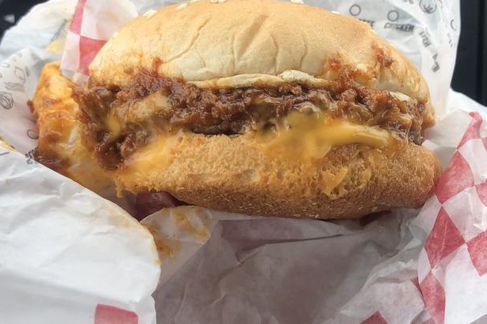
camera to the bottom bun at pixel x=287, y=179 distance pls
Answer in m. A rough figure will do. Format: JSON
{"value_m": 0.23}
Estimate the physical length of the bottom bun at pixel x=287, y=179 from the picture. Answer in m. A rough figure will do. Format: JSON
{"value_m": 0.10}
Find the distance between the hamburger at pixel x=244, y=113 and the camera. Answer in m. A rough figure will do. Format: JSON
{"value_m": 0.24}
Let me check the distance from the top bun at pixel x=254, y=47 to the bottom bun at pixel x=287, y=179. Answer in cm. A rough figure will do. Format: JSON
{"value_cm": 4}
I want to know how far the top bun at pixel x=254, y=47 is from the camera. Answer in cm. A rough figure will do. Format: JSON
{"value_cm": 24}
